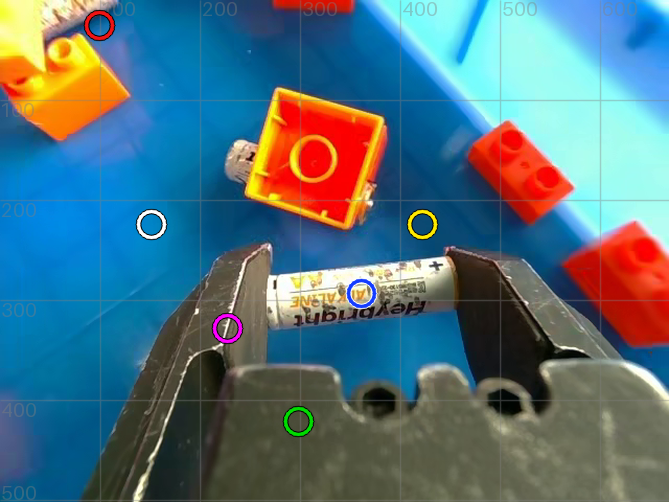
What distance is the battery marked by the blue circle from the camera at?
around 0.102 m
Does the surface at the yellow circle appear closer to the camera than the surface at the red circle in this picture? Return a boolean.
true
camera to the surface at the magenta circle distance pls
around 0.067 m
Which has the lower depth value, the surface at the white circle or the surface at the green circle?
the surface at the green circle
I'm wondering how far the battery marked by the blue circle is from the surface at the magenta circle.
around 0.043 m
